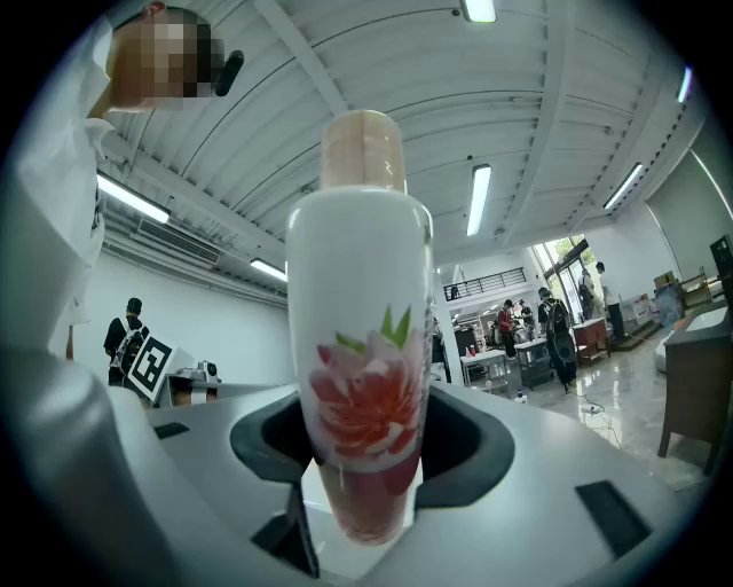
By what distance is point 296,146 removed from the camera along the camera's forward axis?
119.6cm

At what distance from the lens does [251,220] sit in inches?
74.79

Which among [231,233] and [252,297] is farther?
[252,297]

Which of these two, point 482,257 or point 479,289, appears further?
point 479,289

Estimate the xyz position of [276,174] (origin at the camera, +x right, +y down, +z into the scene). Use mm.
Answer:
(-931, -1212, 1415)

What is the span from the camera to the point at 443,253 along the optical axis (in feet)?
11.116

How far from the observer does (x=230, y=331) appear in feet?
8.894

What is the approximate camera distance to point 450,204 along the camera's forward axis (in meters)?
2.131

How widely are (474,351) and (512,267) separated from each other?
3.813 metres

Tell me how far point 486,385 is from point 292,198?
397.0cm

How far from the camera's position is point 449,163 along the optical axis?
4.984 feet

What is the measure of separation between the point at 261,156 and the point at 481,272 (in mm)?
5906

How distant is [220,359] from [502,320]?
6.113 meters

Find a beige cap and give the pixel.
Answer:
(363, 154)

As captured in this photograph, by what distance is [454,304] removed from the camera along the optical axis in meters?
5.103

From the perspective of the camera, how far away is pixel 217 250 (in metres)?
2.060

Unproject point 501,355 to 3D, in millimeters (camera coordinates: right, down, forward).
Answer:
(2193, 1013, 2374)

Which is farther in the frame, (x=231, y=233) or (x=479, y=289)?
(x=479, y=289)
